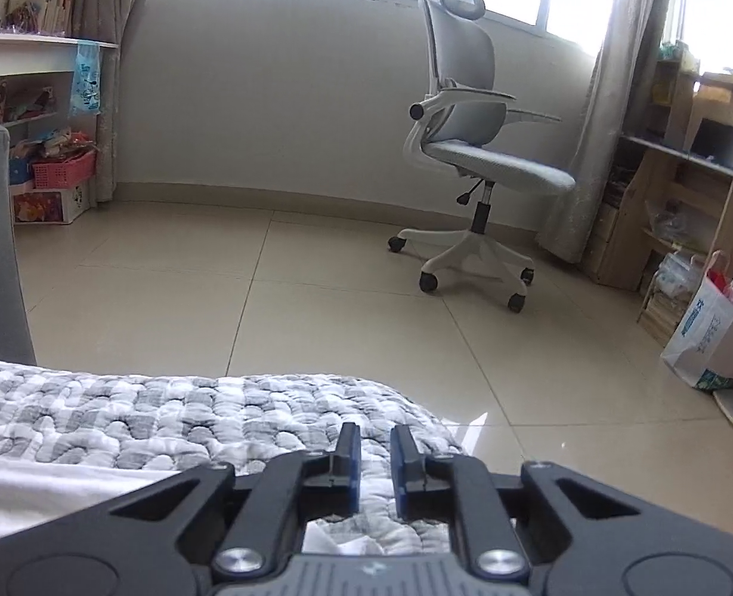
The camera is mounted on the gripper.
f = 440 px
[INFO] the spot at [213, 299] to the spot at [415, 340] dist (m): 0.51
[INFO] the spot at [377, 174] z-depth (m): 1.90
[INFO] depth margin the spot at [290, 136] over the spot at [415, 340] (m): 0.79
